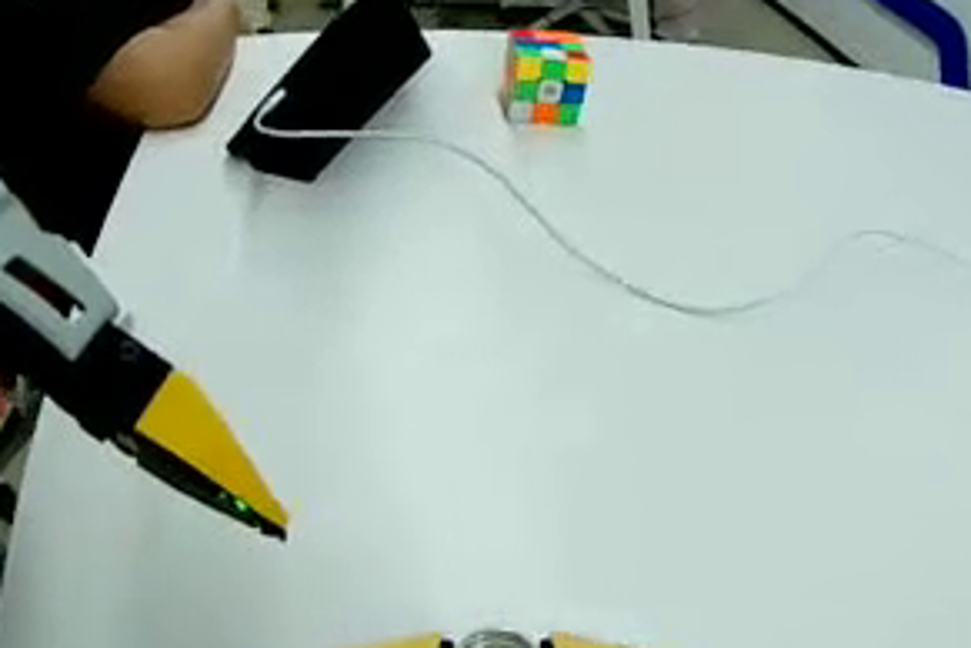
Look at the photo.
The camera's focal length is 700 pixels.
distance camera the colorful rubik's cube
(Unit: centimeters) around 49.6 centimeters
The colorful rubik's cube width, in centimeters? around 6.1 centimeters
